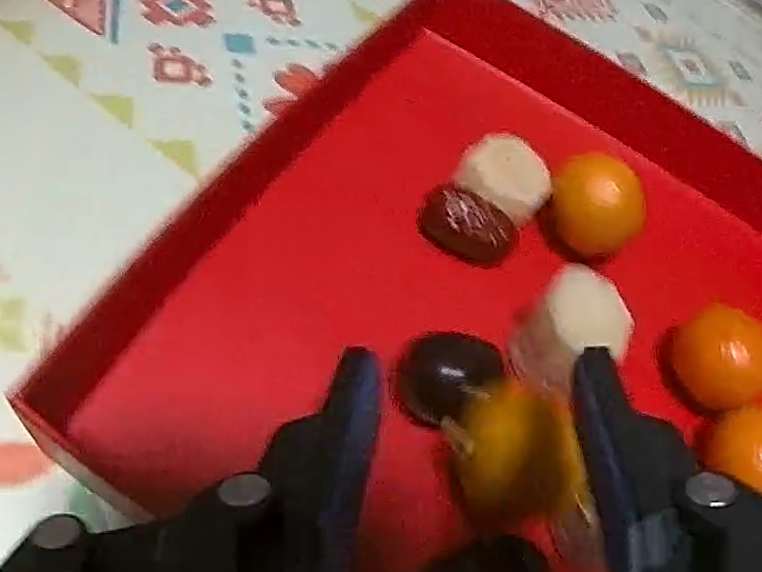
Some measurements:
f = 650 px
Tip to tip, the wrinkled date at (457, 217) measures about 3.1 cm.
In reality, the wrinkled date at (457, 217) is 2.0 cm wide.
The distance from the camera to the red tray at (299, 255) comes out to 18.5 cm.
